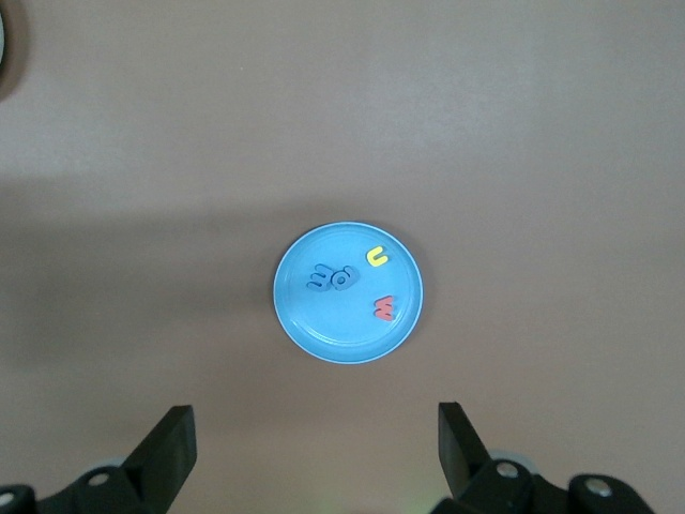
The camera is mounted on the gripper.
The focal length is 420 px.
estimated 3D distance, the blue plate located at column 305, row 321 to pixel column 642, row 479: 57.1 centimetres
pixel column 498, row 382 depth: 60.1 centimetres
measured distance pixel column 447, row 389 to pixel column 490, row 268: 19.0 centimetres
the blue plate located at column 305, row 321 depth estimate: 58.1 centimetres
